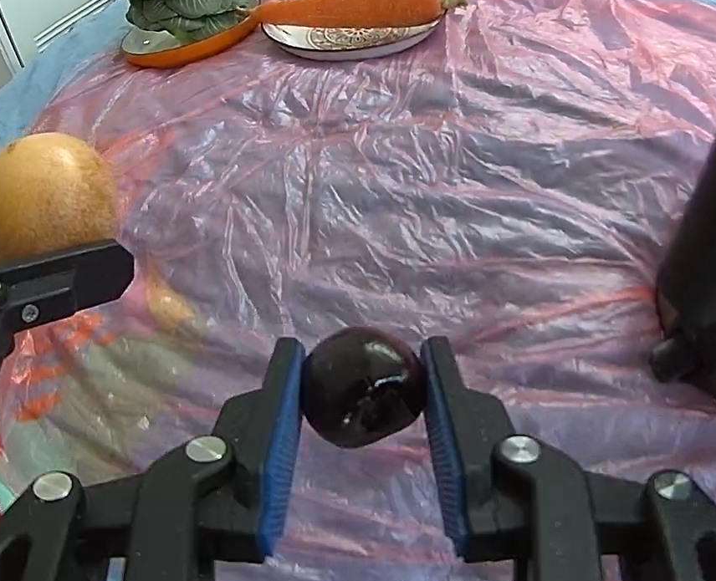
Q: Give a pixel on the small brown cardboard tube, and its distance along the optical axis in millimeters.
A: The camera can't see the small brown cardboard tube from here.
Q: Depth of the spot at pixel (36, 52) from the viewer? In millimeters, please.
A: Around 889 millimetres.
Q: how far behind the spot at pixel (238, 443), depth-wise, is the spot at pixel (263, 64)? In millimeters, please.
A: Around 349 millimetres.
